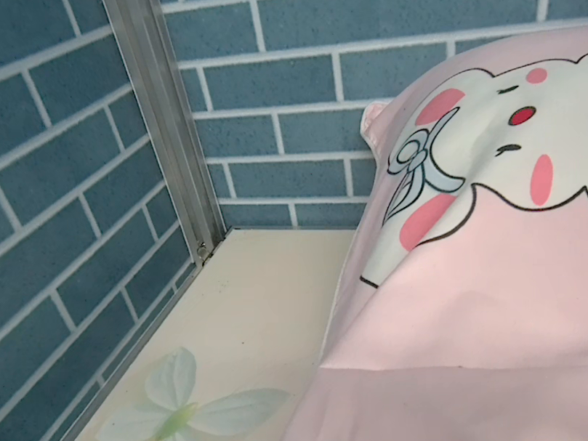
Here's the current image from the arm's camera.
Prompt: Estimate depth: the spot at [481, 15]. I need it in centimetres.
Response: about 35.6 centimetres

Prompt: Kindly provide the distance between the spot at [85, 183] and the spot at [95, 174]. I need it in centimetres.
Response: about 1.4 centimetres

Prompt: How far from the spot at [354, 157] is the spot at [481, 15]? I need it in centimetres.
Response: about 14.7 centimetres

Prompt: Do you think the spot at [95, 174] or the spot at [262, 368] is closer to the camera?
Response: the spot at [262, 368]

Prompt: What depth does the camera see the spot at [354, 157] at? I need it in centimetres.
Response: about 45.5 centimetres

